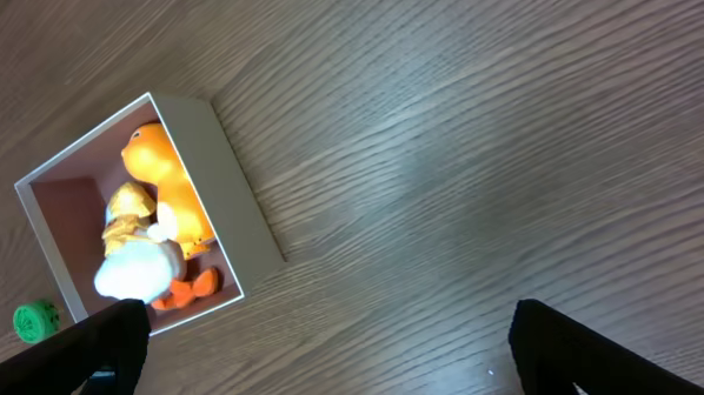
**Please tell me the depth of the orange toy at (151, 158) as seen from the camera. In centimeters, please. Answer in a sentence.**
The depth is 36.1 cm.

**how far is the orange toy at (151, 158) off the gripper centerline, left or right? In centimeters, please. Reply in plain English.**
Roughly 16.5 cm to the left for the orange toy at (151, 158).

